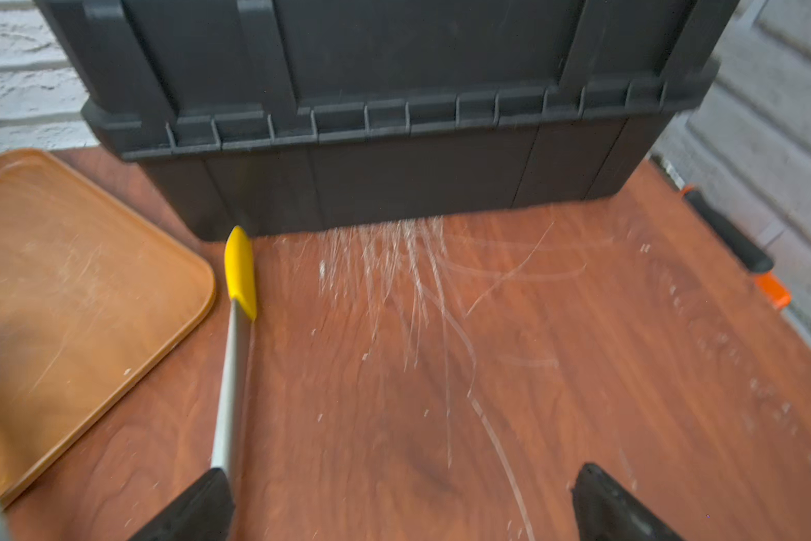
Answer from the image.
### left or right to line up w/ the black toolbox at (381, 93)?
Left

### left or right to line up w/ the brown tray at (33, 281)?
Left

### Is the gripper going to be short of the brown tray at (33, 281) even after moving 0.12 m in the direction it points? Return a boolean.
True

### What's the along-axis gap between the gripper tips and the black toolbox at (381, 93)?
174 mm

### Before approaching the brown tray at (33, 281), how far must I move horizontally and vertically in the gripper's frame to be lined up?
291 mm to the left; 27 mm down

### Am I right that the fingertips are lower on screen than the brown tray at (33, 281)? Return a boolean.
True

